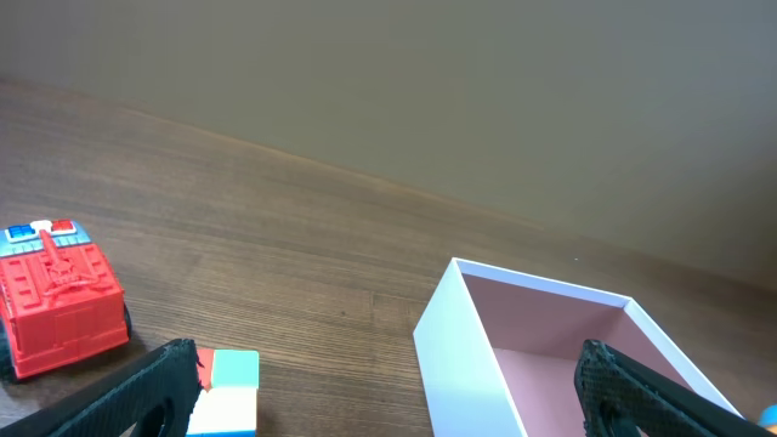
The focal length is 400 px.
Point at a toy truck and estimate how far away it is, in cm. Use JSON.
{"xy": [63, 308], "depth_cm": 19.9}
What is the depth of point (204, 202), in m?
0.427
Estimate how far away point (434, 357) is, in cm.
30.7
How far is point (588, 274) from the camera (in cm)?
59.9
